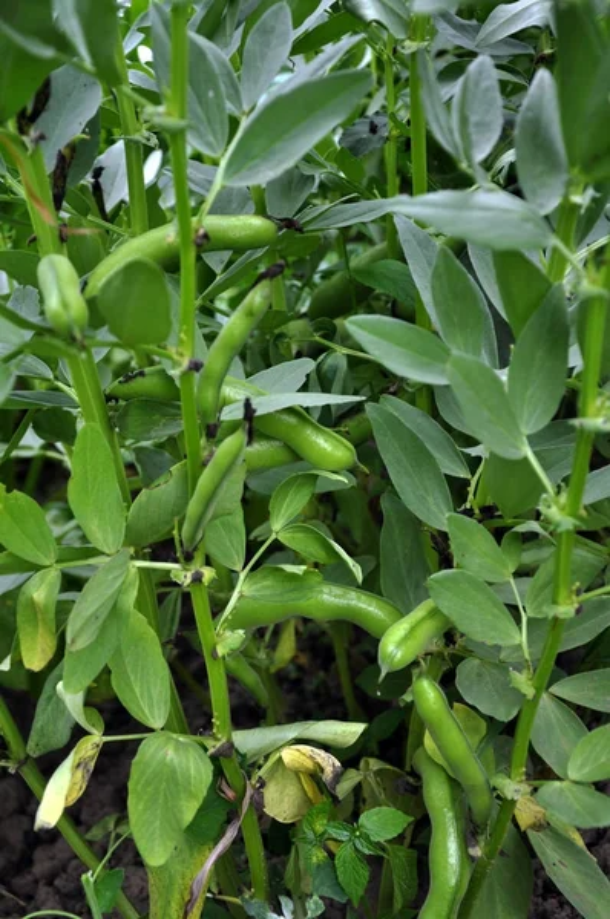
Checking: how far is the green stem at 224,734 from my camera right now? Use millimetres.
Roughly 872 millimeters.

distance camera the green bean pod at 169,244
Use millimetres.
Roughly 819 millimeters.

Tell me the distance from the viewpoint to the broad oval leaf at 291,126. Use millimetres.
Roughly 715 millimeters.

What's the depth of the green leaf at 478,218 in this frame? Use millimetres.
Roughly 675 millimeters.

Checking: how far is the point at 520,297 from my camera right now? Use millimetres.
Roughly 770 millimeters.

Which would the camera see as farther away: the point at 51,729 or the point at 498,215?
The point at 51,729.

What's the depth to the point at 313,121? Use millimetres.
Roughly 714 millimeters.

